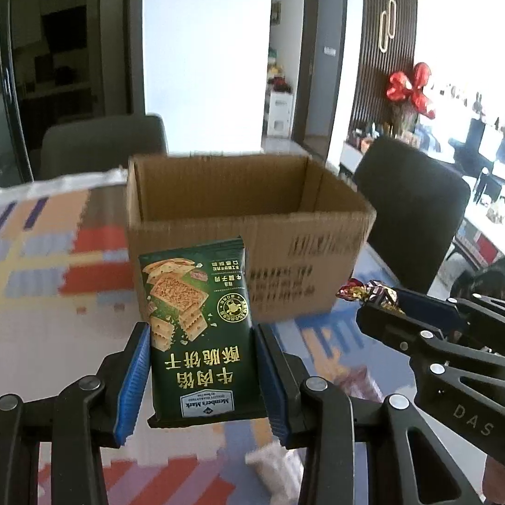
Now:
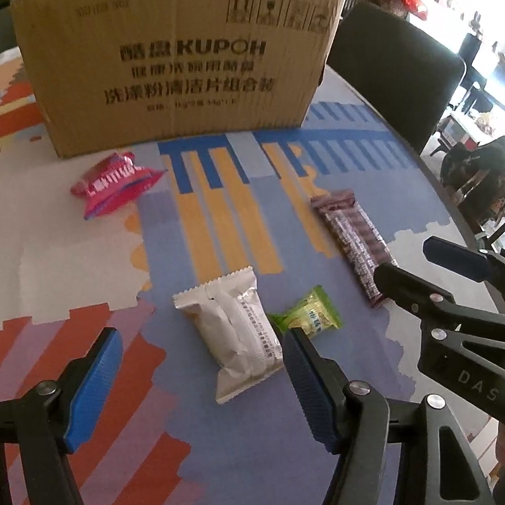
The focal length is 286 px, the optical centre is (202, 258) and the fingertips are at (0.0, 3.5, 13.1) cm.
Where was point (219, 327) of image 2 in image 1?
[274, 474]
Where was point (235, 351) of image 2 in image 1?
[283, 487]
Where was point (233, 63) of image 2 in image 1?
[288, 282]
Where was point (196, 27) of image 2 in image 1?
[266, 261]
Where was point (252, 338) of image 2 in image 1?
[293, 478]
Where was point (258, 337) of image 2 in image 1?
[296, 476]
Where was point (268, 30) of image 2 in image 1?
[316, 257]
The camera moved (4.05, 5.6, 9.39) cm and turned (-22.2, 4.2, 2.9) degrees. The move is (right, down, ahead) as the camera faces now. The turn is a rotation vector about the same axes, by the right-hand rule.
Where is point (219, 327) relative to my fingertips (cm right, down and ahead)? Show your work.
Same point in image 1: (274, 474)
Lens distortion: too large to triangulate
Depth: about 13.7 cm
Right of the camera = (x - centre x) * depth / focal length = (219 - 202) * 13.7 / 286 = 0.8 cm
Down from the camera = (y - centre y) * depth / focal length = (327 - 258) * 13.7 / 286 = 3.3 cm
Offset = (right, down, depth) - fingertips = (0.8, 3.3, 13.7) - (0.0, 3.5, 13.1) = (0.8, -0.2, 0.6) cm
Between the fingers? maybe
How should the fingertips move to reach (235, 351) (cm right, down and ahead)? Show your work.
Same point in image 1: (283, 487)
Lens distortion: too large to triangulate
Depth: about 13.0 cm
Right of the camera: about 1.6 cm
Down from the camera: about 4.4 cm
Offset = (right, down, depth) - fingertips = (1.6, 4.4, 13.0) - (0.0, 3.5, 13.1) = (1.6, 0.9, -0.1) cm
Between the fingers? yes
